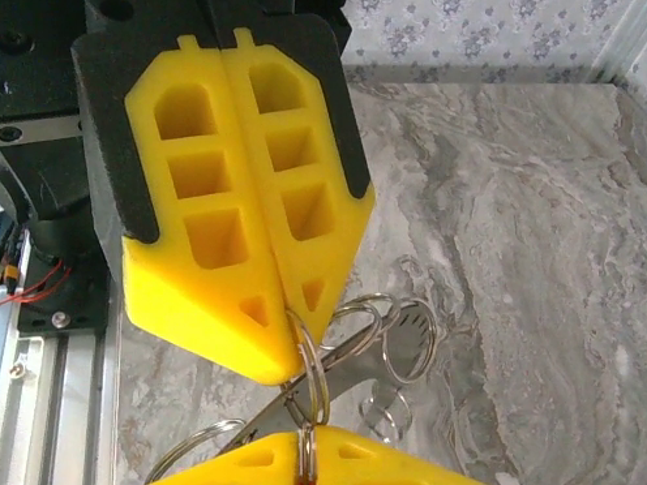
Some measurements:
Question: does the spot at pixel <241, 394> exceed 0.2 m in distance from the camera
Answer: Yep

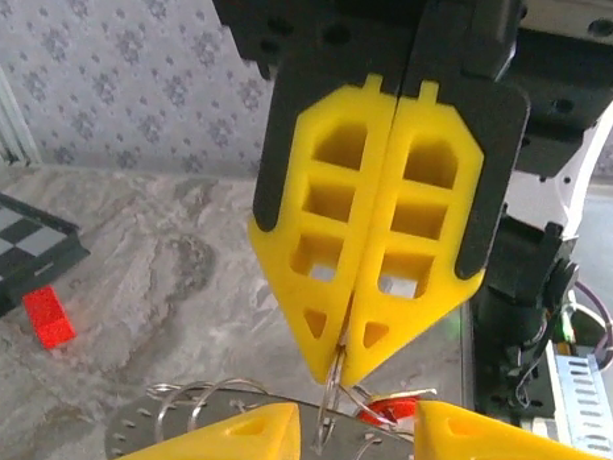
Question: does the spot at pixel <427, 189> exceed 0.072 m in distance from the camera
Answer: Yep

